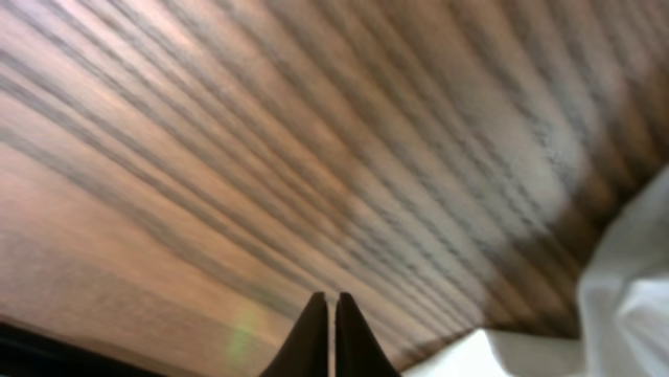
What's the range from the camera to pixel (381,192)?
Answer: Roughly 8.7 centimeters
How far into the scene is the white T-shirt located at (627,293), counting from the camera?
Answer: Roughly 10.2 centimeters
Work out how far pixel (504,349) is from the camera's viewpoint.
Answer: Roughly 12.9 centimeters
